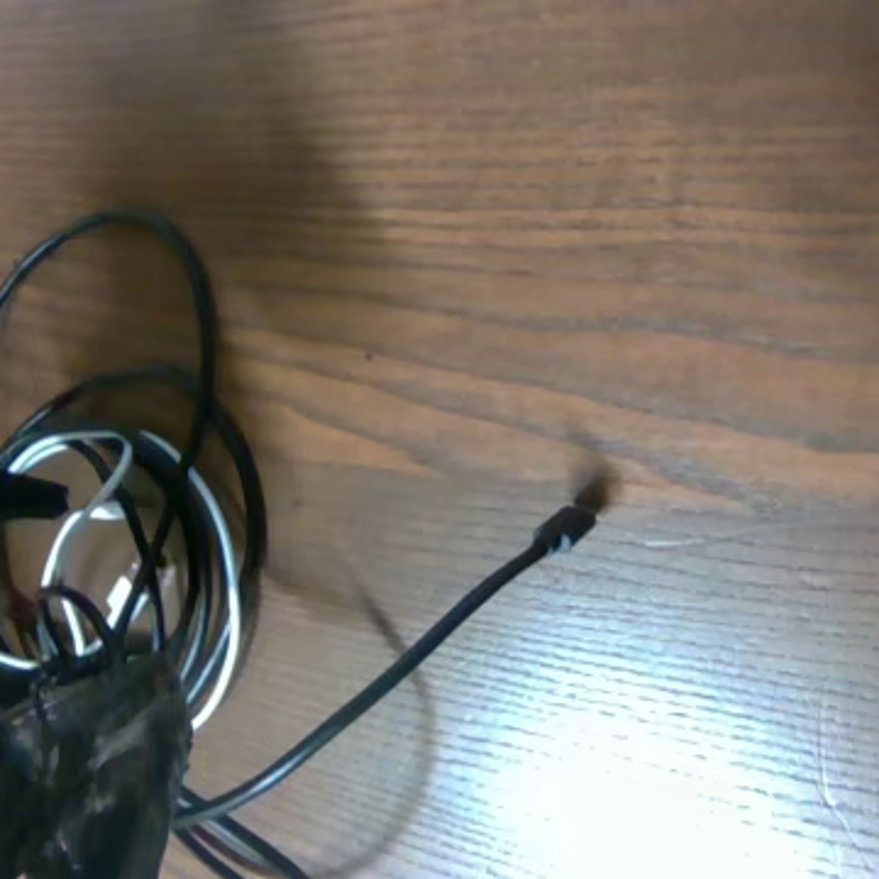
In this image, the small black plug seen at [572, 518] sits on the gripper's right.
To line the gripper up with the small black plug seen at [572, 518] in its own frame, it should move 1.2 cm right and 5.8 cm down.
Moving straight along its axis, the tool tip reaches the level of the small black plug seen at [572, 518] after 14.8 cm.
